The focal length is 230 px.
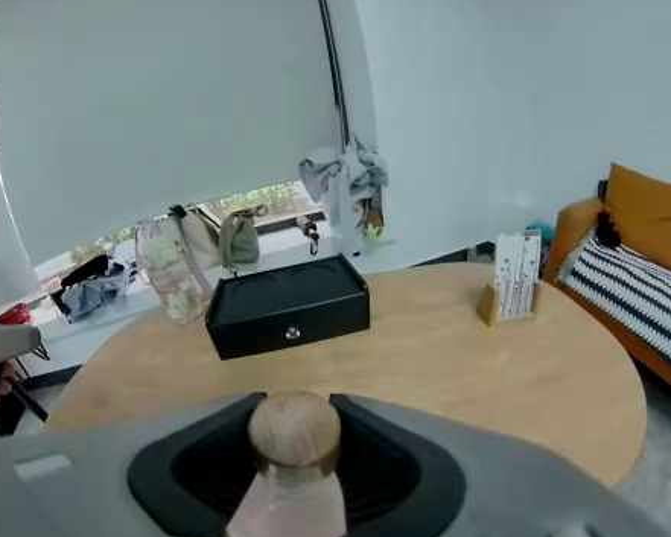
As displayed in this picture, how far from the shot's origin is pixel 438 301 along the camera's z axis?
1.339 ft

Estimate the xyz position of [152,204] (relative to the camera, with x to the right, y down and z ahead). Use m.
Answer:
(-0.799, -0.302, 0.824)

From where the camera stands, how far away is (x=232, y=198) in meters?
1.037

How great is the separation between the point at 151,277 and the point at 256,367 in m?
0.264

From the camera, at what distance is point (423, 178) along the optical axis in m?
1.095

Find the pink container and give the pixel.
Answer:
[285, 514]

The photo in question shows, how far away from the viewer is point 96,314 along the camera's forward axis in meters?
0.647

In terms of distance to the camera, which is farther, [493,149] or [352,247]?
[493,149]

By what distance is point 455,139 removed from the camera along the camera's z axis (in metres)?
1.099

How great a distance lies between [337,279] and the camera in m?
0.384

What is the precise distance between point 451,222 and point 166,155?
1.495 metres

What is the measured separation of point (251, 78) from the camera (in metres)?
0.826

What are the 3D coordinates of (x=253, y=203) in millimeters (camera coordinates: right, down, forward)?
(-404, -334, 1089)

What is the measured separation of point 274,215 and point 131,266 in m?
0.785

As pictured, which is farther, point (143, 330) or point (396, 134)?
point (396, 134)

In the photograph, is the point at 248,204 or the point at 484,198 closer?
the point at 248,204

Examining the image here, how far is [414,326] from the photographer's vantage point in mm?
359

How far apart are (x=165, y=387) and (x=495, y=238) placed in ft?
6.276
